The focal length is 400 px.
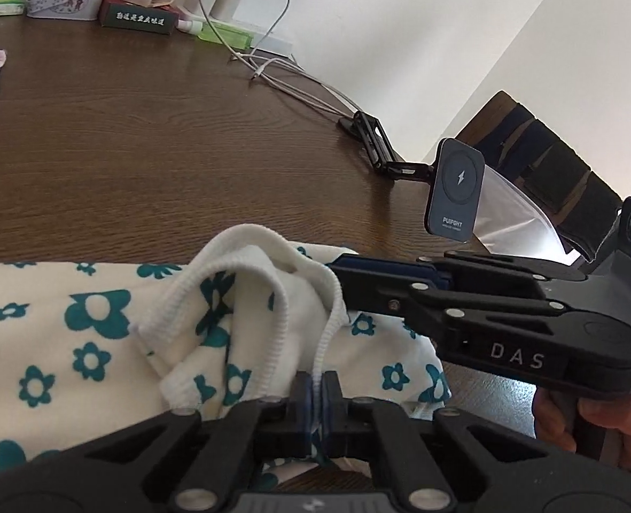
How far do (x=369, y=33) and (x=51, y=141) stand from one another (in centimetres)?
77.0

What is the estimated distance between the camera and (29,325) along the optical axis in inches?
4.26

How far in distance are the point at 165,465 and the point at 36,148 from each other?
234 mm

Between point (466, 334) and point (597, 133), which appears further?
point (597, 133)

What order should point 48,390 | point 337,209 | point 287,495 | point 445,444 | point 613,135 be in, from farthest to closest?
point 613,135 > point 337,209 > point 48,390 > point 445,444 > point 287,495

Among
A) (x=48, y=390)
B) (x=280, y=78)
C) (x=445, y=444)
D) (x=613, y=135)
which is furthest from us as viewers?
(x=613, y=135)

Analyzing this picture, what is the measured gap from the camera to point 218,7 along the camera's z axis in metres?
0.535

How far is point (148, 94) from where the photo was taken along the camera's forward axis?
0.322 meters

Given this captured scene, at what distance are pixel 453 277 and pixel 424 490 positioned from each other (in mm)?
170

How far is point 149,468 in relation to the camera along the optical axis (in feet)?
0.203

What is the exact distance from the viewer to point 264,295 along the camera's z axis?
0.136m

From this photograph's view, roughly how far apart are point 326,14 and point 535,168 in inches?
22.03

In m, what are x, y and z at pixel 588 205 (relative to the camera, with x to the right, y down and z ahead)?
(0.588, -0.123, 0.709)

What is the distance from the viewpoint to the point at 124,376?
0.123 m

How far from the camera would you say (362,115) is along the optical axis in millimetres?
483

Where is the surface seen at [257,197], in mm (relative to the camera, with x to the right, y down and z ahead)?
(-42, -43, 283)

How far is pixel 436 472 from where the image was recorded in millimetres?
64

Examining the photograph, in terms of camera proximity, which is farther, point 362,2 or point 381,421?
point 362,2

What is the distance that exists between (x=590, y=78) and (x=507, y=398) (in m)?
1.121

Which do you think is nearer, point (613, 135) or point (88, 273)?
point (88, 273)

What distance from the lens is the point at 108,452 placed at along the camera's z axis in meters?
0.068

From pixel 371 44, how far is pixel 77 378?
905mm

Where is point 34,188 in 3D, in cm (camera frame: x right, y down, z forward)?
(-16.0, -4.3, 18.5)
